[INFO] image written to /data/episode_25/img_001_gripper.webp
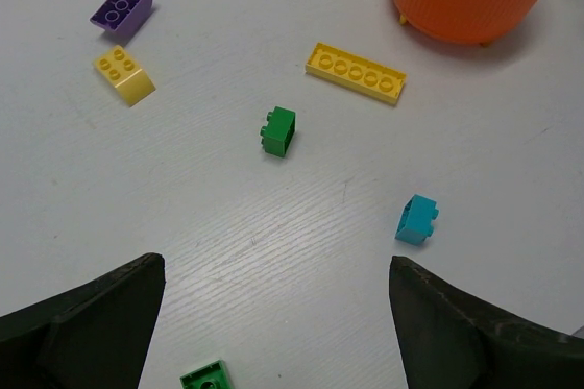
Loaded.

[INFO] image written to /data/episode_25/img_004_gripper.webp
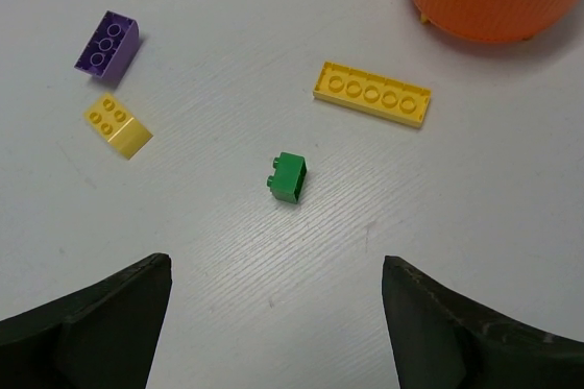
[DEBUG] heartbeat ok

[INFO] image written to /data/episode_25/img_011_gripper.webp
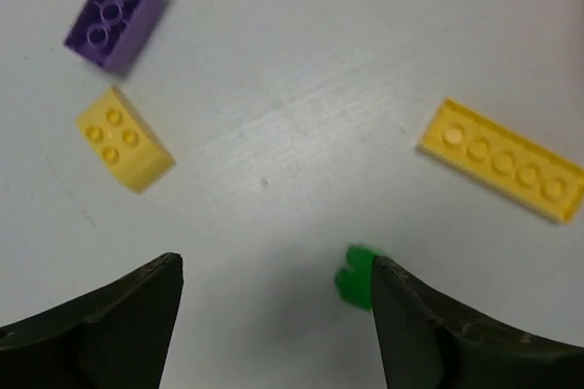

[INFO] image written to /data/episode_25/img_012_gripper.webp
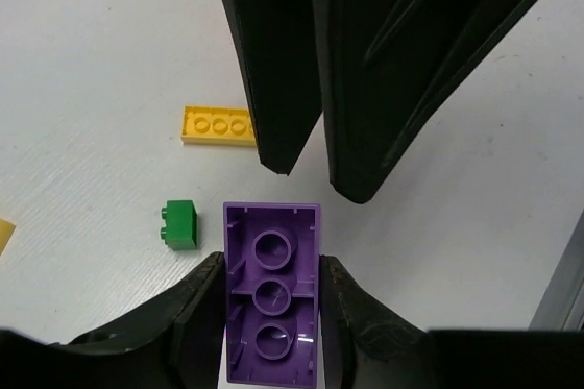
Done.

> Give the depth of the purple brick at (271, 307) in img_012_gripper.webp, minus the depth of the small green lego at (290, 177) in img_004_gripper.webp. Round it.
-7 in
